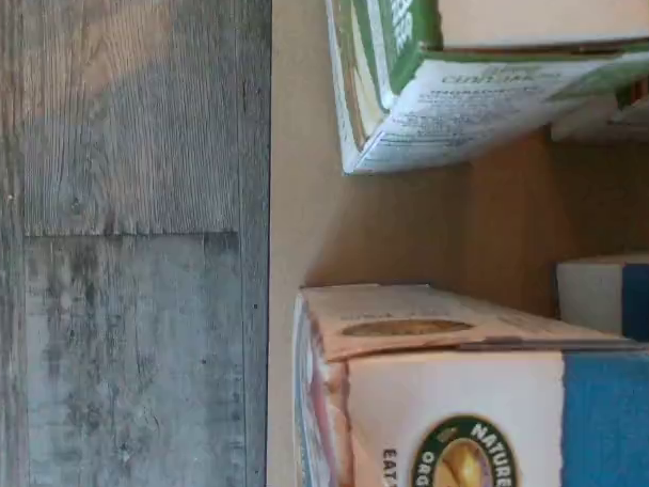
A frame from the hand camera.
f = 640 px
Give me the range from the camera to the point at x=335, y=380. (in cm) 12.1 cm or so.
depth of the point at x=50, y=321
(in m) 0.400 m or so.
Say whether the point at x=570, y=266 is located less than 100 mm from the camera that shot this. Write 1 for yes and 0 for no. 0
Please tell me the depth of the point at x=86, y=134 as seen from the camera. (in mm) About 402 mm from the camera.
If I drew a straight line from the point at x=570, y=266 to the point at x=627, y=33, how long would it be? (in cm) About 19.3 cm apart.
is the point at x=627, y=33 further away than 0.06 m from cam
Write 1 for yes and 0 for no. 1
